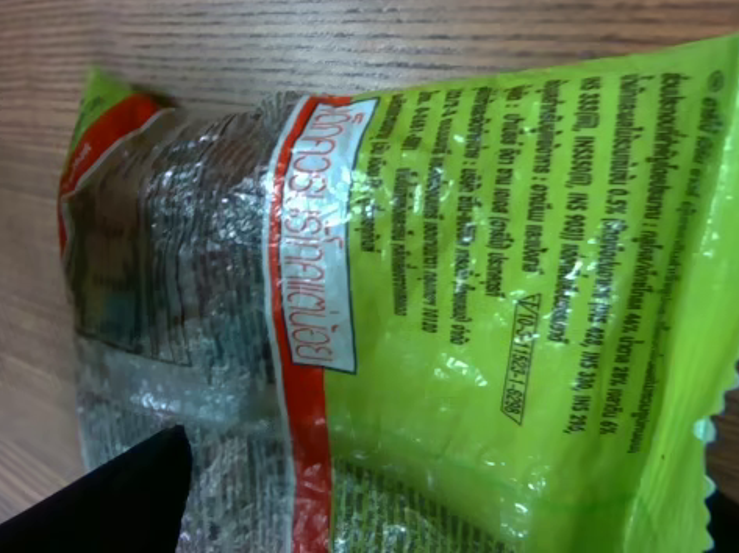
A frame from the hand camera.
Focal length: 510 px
Up-down offset from the TCP line to the green snack bag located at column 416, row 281, per the wrist camera in cm?
3.8 centimeters up.

side-to-side offset of the green snack bag from fingertips
[cm]
0.3 centimeters right.

